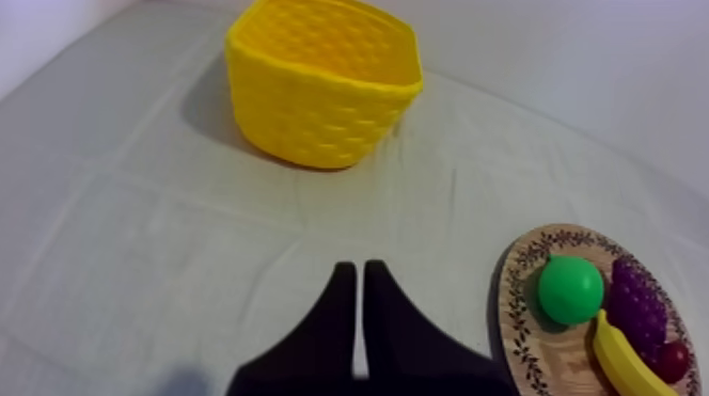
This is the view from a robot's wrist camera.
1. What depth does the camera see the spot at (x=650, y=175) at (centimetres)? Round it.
Depth: 68 cm.
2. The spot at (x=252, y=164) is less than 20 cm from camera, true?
no
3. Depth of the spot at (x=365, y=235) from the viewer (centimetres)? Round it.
The depth is 40 cm.
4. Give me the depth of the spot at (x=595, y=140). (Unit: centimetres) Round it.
The depth is 70 cm.
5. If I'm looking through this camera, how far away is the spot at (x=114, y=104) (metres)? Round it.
Roughly 0.45 m.
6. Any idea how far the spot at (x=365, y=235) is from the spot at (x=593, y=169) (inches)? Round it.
roughly 18 in
